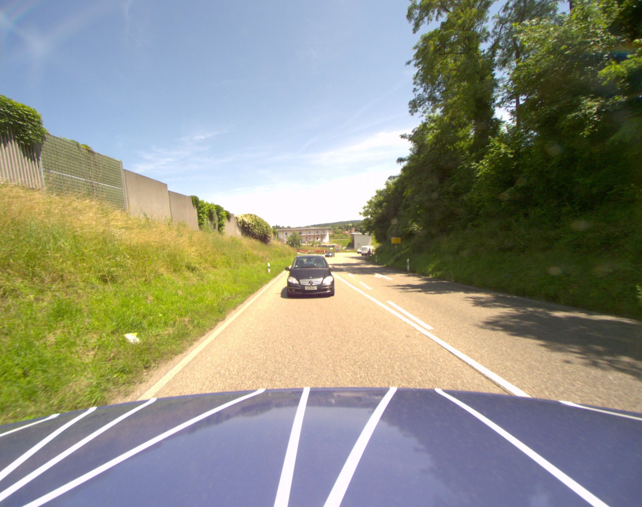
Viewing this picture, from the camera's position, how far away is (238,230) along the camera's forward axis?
35.5 meters

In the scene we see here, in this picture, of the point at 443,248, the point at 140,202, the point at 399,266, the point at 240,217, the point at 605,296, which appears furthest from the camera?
the point at 240,217

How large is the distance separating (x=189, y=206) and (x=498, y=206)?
2353cm

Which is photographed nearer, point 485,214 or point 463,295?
point 463,295

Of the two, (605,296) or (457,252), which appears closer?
(605,296)

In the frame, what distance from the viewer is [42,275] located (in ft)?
14.6

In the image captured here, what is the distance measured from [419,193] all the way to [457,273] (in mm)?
11150

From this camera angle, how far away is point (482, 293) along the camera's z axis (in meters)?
9.96

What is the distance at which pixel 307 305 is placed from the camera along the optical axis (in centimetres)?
832

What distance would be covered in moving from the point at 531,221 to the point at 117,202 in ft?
70.3

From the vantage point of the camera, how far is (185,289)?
8440 mm

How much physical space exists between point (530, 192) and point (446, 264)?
19.0 feet

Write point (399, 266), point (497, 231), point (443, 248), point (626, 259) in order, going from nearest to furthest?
point (626, 259), point (497, 231), point (443, 248), point (399, 266)

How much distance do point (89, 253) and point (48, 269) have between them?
1598mm

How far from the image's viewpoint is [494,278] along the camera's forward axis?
11.3m

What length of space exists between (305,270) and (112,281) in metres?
6.53

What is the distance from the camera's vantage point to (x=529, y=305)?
7642 mm

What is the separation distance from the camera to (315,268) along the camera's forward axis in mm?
10897

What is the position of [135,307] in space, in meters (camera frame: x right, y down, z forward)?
(-4.22, 1.23, 5.53)

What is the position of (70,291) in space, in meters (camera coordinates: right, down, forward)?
(-4.83, 0.72, 4.64)

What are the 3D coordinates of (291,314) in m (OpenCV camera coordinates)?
(-0.89, 1.78, 7.40)

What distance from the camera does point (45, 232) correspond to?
488 cm

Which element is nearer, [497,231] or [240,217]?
[497,231]
